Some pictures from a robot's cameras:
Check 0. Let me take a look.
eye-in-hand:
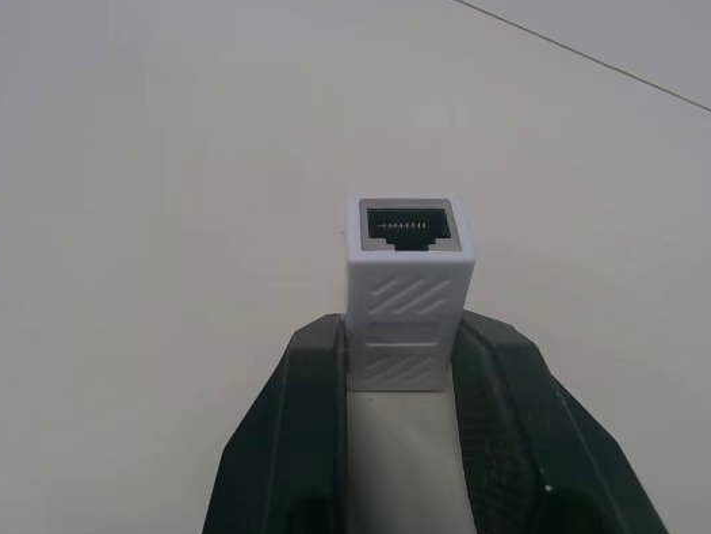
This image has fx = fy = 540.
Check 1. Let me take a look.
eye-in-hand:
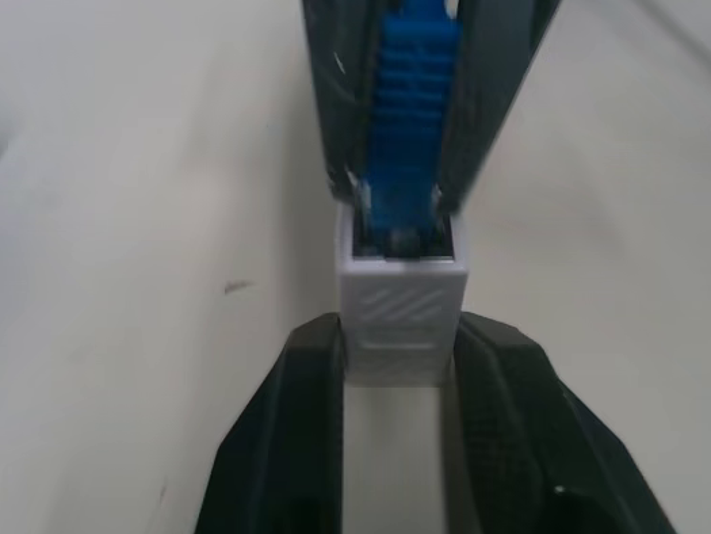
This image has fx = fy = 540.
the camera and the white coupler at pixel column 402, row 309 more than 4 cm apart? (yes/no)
Yes

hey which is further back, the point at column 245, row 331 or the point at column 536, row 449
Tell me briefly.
the point at column 245, row 331

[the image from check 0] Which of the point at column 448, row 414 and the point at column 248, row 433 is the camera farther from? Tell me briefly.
The point at column 448, row 414.

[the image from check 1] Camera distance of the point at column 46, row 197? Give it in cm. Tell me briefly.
It's about 14.2 cm away.

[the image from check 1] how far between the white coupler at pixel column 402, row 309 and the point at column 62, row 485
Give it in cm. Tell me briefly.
6.7 cm or so.

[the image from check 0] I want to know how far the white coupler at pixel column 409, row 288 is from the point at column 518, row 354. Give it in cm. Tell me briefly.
roughly 2.0 cm

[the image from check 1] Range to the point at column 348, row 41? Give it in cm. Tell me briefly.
Looks like 6.5 cm.

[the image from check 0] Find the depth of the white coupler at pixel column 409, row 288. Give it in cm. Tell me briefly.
It's about 8.4 cm away.

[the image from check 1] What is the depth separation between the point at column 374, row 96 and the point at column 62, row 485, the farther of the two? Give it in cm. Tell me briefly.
About 2.4 cm further away.

